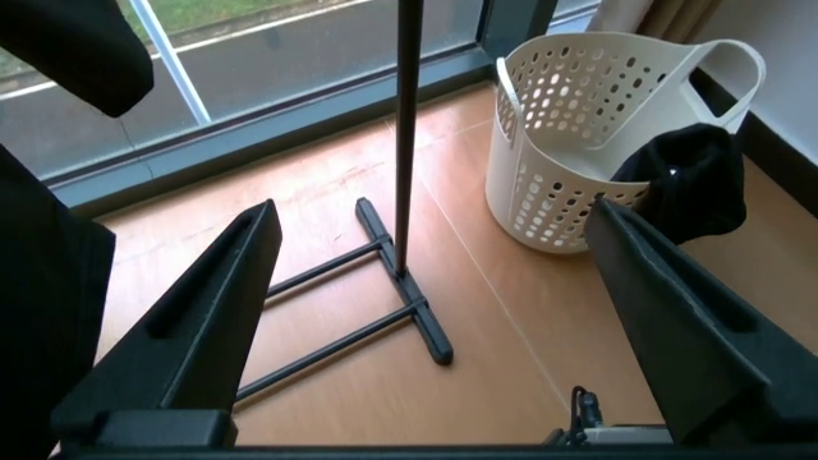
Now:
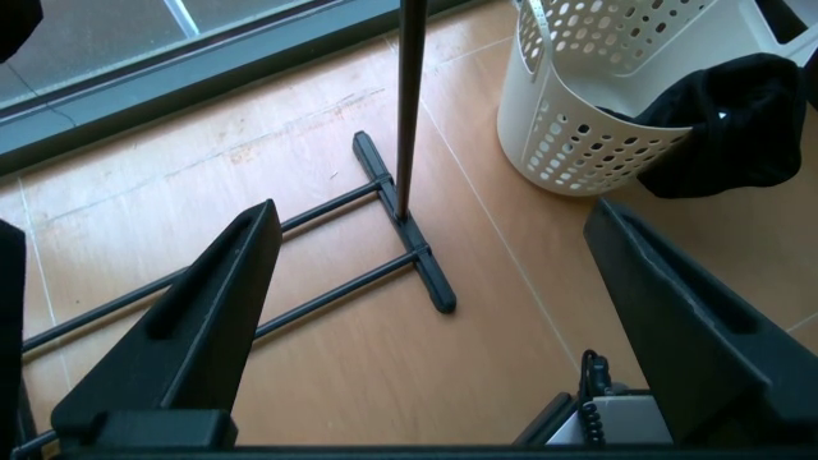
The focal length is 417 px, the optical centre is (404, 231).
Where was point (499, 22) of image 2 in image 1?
[484, 106]
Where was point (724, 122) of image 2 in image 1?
[675, 177]
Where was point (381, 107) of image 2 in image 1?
[381, 178]
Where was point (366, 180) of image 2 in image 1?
[367, 241]
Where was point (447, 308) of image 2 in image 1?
[445, 359]
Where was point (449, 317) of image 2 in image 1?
[446, 368]
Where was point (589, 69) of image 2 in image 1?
[564, 143]
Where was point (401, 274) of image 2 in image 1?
[400, 327]
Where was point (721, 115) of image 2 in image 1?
[672, 172]
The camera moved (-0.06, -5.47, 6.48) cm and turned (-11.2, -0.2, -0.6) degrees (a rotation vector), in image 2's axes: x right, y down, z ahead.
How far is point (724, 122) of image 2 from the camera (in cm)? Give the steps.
Same point in image 1: (675, 177)
Lens distortion: small
Corrected for the turn = (675, 177) rotated by (11.2, 0.2, 0.6) degrees = (691, 94)
Disparity in x = 691 − 724 = -33 px
Pixels from centre = 691 − 404 = 287 px
Depth = (focal length × move right − pixels from centre × move ahead) / disparity = (417 × (-0.06) − 287 × 6.48) / (-33) = (-25.02 − 1859.76) / (-33) = -1884.78 / (-33) = 57.1 cm
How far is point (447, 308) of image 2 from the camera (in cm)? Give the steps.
Same point in image 1: (445, 359)
Lens distortion: small
Corrected for the turn = (445, 359) rotated by (11.2, 0.2, 0.6) degrees = (444, 274)
Disparity in y = 274 − 308 = -34 px
Pixels from centre = 274 − 231 = 43 px
Depth = (focal length × move down − pixels from centre × move ahead) / disparity = (417 × (-5.47) − 43 × 6.48) / (-34) = (-2280.99 − 278.64) / (-34) = -2559.63 / (-34) = 75.3 cm
